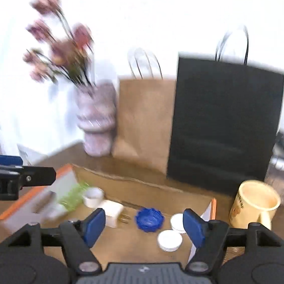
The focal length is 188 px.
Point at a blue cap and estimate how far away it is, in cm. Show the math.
Pixel: (150, 218)
Endpoints: (134, 219), (164, 221)
Span in pixels = sqrt((164 - 134)**2 + (221 - 219)**2) = 30 px
True span ~ 5.6 cm
Distance = focal length * true span / span in pixels = 188 * 5.6 / 30 = 35.1 cm
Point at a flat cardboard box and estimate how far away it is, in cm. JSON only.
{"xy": [145, 185], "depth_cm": 37.5}
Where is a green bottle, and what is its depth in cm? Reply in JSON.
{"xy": [74, 195], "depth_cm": 40.3}
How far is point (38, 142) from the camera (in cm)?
100.2
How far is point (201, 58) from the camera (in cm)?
35.3
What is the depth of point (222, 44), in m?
0.39
